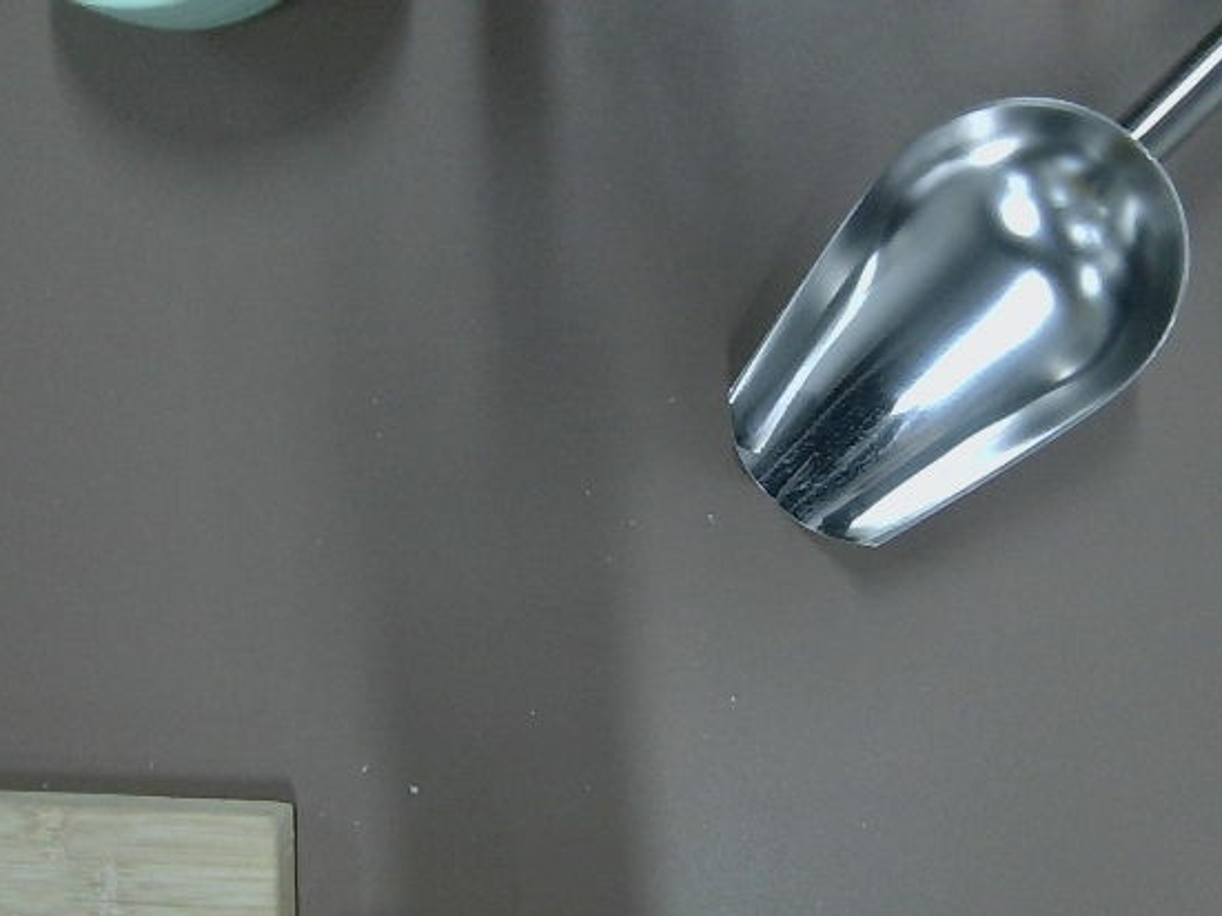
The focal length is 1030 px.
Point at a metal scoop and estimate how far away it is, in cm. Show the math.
Location: (965, 320)
Opposite edges: (954, 118), (1130, 382)
Span in the image = √((1130 − 954)² + (382 − 118)²) = 317 px
True span ≈ 9.4 cm
Depth = focal length × true span ÷ span in the image = 1030 × 9.4 ÷ 317 = 30.5 cm
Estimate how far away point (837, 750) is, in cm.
35.3
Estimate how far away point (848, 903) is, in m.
0.35
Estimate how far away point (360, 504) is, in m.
0.37
